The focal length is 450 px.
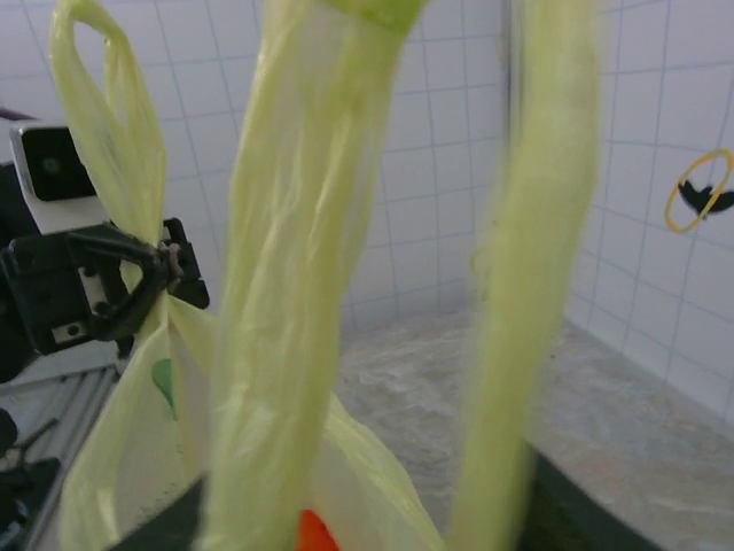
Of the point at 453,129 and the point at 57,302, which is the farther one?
the point at 453,129

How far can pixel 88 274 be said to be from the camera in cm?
25.0

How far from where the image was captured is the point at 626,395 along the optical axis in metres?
0.553

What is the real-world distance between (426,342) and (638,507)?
1.190 ft

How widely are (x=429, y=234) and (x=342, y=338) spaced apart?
0.246 m

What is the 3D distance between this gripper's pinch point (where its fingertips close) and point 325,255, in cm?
4.2

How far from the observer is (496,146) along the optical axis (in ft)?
2.606

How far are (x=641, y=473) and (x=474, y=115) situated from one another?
0.578m

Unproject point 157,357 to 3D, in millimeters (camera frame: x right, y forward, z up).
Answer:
(-103, 216, -39)

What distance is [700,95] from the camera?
1.573 feet

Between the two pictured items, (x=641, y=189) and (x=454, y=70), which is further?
(x=454, y=70)

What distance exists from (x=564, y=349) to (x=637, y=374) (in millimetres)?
101

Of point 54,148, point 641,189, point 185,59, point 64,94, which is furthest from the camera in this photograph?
point 185,59

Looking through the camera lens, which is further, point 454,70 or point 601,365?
point 454,70

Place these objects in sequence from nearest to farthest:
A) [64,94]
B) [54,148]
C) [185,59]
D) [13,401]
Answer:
[64,94], [54,148], [185,59], [13,401]

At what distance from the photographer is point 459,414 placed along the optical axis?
21.75 inches

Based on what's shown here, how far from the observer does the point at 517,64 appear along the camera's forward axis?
0.731 m

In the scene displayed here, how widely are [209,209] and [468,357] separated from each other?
17.98 inches

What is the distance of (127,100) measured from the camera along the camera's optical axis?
20.5 centimetres

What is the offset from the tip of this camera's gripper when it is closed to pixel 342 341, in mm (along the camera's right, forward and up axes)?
(-50, 652, -74)

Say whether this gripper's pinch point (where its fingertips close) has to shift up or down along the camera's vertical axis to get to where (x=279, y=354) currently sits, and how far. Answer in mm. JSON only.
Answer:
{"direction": "up", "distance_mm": 21}

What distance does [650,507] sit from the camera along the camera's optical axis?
40.9 centimetres

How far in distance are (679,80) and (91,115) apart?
0.578 meters

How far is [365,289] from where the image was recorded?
0.821 m

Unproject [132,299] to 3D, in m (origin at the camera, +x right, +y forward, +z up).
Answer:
(-0.126, 0.236, -0.012)

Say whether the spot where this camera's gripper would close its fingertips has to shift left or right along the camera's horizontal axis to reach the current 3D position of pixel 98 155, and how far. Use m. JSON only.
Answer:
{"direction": "left", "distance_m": 0.129}

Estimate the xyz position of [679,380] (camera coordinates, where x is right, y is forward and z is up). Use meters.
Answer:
(0.398, 0.572, -0.134)
